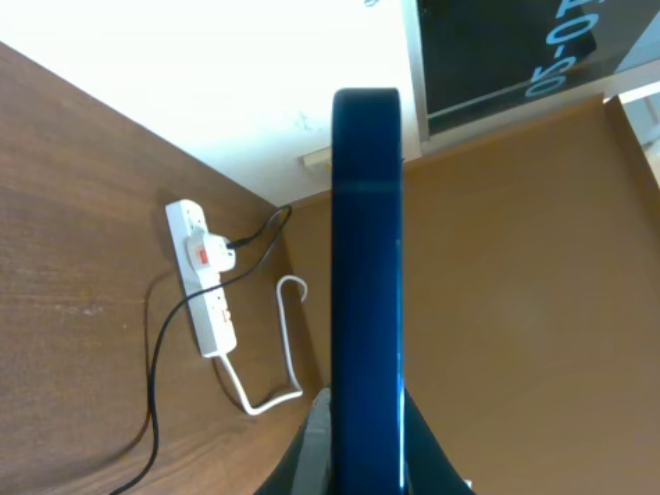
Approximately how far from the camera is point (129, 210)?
532 mm

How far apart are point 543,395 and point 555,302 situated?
0.185 meters

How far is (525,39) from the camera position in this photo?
72.0 centimetres

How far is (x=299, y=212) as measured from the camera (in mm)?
1080

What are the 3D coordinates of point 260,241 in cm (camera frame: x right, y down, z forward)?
(-13.5, -1.2, 90.7)

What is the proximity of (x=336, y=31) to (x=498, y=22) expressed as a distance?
29.1 centimetres

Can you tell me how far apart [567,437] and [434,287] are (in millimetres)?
385

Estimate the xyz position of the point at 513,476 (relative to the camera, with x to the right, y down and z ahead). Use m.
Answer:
(0.355, 0.443, 0.840)

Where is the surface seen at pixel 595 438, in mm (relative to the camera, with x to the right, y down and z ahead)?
(504, 364, 811)

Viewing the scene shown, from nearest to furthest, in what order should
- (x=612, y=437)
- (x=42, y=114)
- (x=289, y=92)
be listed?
(x=42, y=114) → (x=289, y=92) → (x=612, y=437)

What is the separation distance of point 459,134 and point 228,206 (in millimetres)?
532

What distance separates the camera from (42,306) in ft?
1.252

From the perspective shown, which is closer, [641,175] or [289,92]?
[289,92]

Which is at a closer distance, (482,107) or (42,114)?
(42,114)

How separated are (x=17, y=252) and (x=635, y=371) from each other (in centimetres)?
96.7

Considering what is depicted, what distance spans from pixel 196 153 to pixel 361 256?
2.322 feet

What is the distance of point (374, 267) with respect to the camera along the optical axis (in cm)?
6.8

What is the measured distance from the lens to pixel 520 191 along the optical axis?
932 mm

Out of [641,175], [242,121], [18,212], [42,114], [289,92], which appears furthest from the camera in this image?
[641,175]

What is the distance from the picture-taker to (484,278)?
91.9 centimetres

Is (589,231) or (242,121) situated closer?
(242,121)

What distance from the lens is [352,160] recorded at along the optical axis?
6.9 centimetres

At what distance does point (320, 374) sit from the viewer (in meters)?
0.999
